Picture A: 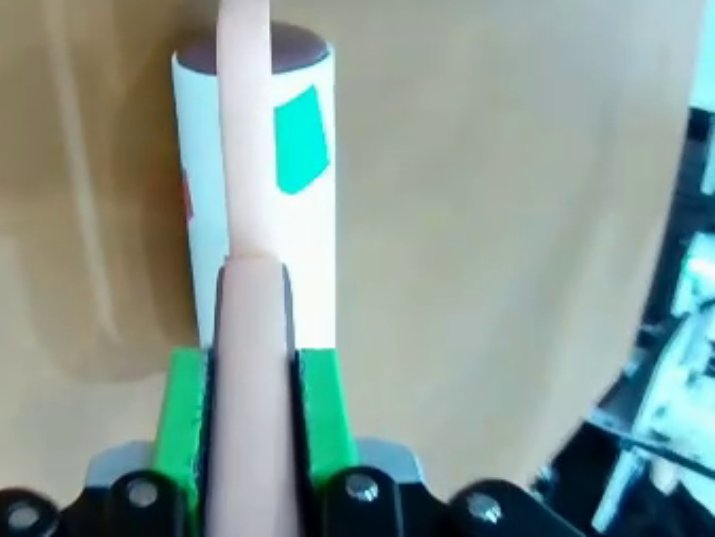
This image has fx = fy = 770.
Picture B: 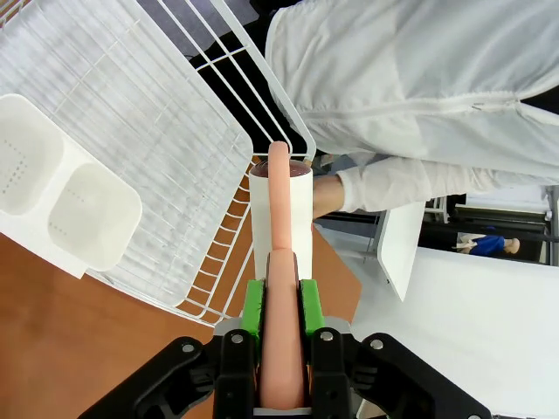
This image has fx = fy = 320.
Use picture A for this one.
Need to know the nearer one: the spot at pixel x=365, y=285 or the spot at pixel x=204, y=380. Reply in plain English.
Of the spot at pixel x=204, y=380 and the spot at pixel x=365, y=285, the one nearer the lens is the spot at pixel x=204, y=380.

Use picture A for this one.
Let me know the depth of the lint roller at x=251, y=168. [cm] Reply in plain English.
The lint roller at x=251, y=168 sits 15.0 centimetres from the camera.

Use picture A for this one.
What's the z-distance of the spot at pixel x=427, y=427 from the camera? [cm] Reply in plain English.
The spot at pixel x=427, y=427 has a depth from the camera of 44.6 centimetres.

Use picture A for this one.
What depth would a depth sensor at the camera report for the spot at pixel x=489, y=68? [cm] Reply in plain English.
The spot at pixel x=489, y=68 has a depth from the camera of 35.7 centimetres.

